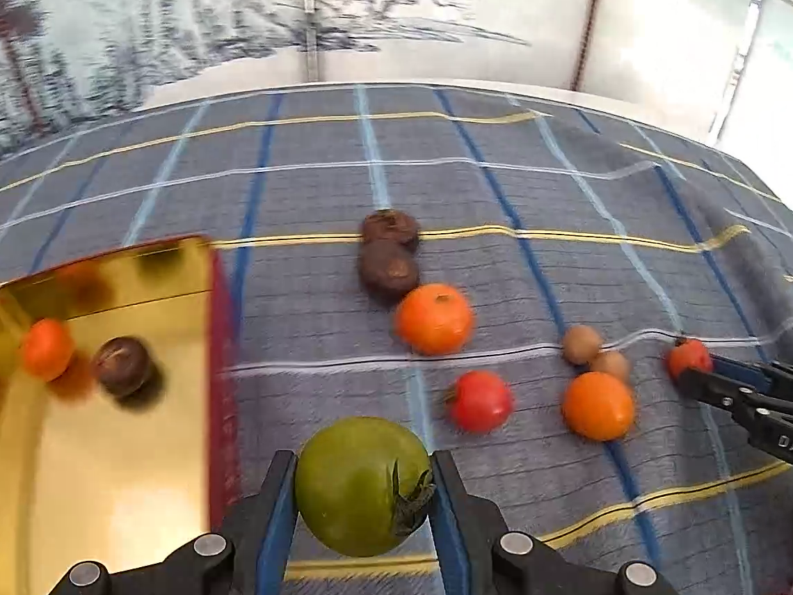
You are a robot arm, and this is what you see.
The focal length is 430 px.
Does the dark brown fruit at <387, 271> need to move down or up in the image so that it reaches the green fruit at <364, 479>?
Down.
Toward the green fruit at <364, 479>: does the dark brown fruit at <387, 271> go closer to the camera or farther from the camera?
Closer.
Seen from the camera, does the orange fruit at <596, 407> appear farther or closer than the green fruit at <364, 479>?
Farther.
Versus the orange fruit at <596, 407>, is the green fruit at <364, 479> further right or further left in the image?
Left.
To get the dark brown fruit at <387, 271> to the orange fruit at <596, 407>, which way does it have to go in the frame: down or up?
Down.
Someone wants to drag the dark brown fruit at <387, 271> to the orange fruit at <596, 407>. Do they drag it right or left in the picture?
Right.
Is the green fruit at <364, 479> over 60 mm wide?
No.
